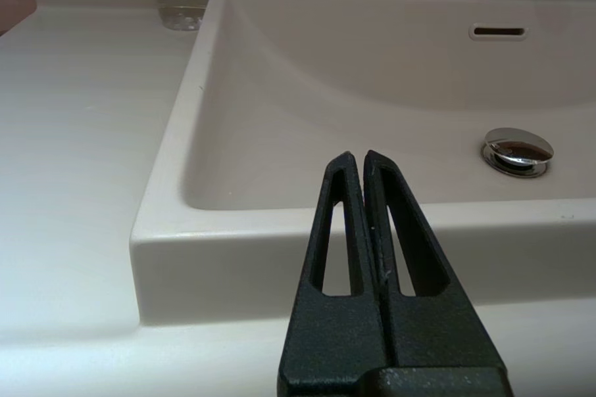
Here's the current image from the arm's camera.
(1) Would you mind estimating how wide the chrome drain plug is in centimeters? Reply in plain English.
Solution: The span of the chrome drain plug from edge to edge is 6.0 cm.
(2) From where this photo was taken, how far away is the chrome drain plug in centimeters? Reply in plain English.
Solution: The scene depth at the chrome drain plug is 41.1 cm.
